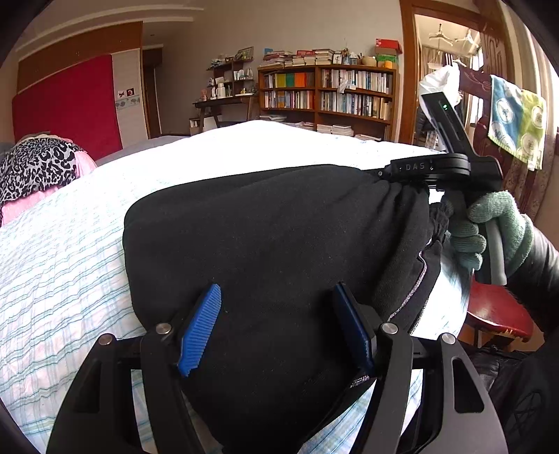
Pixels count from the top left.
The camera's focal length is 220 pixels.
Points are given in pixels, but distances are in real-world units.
From the spot at [393, 316] to the spot at [414, 227] it is 73mm.
Seen from the camera, the spot at [271, 61] lies at a depth of 1960mm.
From the camera's viewpoint, the closer of the spot at [255, 95] and the spot at [408, 302] is the spot at [408, 302].
Looking through the camera, the spot at [259, 98] is about 2358mm away.
